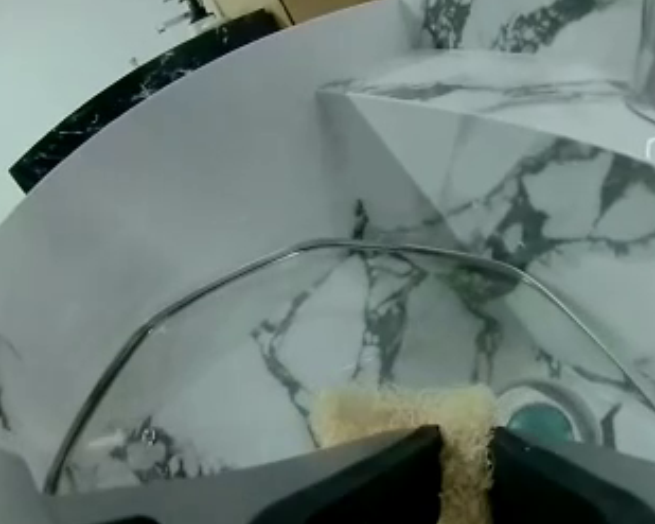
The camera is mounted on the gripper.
Question: How far from the camera would you say the green drain near (547, 414) is?
Answer: approx. 12.2 cm

Question: Judging by depth only, is the surface at (427, 98) nearer to the viewer than the surface at (613, 315)?
Answer: no

Question: Is the surface at (497, 9) or the surface at (639, 448) the nearer one?
Answer: the surface at (639, 448)

Question: does the surface at (399, 293) sit closer to the lens than the surface at (397, 71) does
Answer: no

Question: Could you tell me how far apart the surface at (497, 9) and the green drain near (547, 414) really are?
Answer: approx. 21.7 cm

Question: Estimate depth: the surface at (386, 202).
Answer: approx. 20.9 cm

